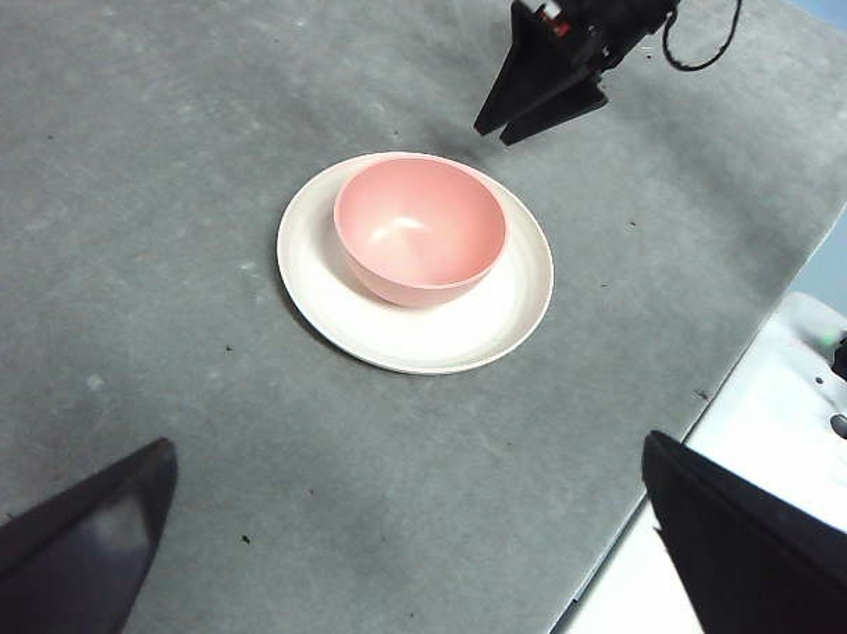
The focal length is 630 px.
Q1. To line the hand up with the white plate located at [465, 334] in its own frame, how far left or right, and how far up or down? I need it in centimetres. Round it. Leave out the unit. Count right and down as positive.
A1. (4, 11)

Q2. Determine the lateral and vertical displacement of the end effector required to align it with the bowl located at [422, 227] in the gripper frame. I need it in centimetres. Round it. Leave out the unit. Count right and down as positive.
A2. (1, 5)

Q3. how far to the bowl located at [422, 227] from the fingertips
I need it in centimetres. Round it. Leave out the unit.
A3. 37

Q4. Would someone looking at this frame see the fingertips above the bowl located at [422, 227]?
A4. no

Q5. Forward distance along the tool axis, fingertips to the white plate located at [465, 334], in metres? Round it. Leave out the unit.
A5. 0.30

